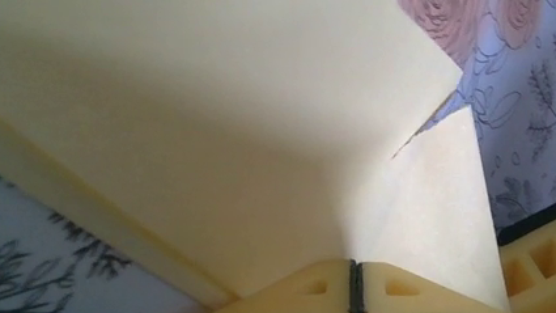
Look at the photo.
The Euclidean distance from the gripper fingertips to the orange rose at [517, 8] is 3.6 inches.
